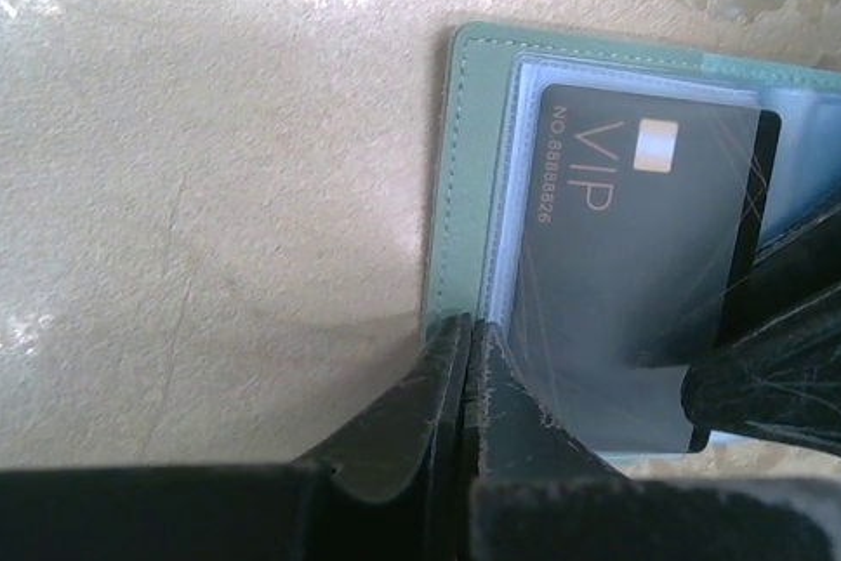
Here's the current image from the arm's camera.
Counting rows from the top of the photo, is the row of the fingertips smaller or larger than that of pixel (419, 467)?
smaller
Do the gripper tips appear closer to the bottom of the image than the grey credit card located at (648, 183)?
yep
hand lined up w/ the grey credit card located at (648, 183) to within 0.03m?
nope
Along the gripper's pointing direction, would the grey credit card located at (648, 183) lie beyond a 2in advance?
nope
